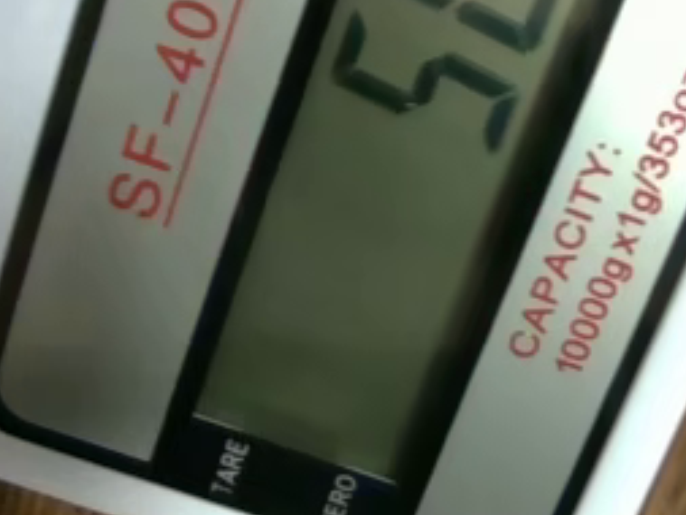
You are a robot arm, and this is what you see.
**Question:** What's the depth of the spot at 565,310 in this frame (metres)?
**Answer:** 0.077m

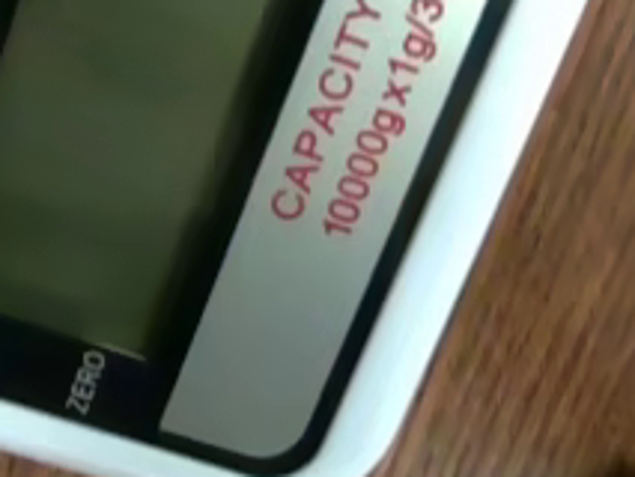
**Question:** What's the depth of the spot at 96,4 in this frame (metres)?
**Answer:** 0.073m

